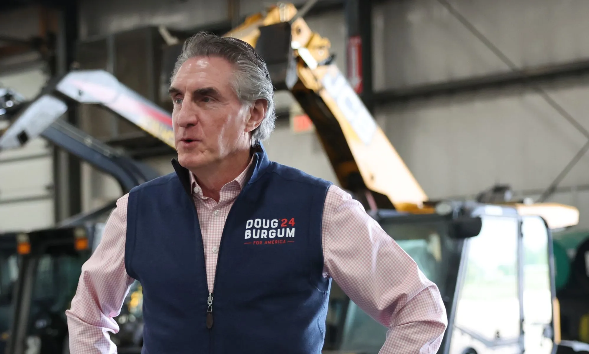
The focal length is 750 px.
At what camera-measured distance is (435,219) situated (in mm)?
4434

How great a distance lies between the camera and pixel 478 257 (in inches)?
170

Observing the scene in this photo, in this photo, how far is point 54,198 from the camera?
13.2 m

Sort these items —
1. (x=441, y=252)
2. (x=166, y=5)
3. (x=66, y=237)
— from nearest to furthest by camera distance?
1. (x=441, y=252)
2. (x=66, y=237)
3. (x=166, y=5)

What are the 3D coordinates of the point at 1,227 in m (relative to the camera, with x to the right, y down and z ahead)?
(-5.36, 0.92, 13.67)

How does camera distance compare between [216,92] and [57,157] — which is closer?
[216,92]

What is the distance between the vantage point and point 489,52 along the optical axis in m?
9.41

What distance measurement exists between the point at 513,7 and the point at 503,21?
19 cm

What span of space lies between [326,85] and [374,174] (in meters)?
0.80

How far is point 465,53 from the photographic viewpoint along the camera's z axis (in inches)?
377

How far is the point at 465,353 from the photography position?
407cm

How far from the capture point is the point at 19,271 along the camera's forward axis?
649 cm

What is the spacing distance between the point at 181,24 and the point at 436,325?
11332mm

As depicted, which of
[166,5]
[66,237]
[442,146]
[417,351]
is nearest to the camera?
[417,351]

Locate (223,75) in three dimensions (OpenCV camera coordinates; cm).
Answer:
(-17, -24, 179)

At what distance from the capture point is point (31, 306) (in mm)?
6445

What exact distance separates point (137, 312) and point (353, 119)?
108 inches

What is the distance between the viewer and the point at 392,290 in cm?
172

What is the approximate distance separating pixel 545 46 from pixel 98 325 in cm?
818

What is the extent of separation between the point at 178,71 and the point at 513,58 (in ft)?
26.5

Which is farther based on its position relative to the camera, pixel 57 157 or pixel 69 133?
pixel 57 157

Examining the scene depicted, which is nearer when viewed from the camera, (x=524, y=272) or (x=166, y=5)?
(x=524, y=272)

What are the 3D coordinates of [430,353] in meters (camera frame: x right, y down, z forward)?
(0.31, 0.41, 1.72)
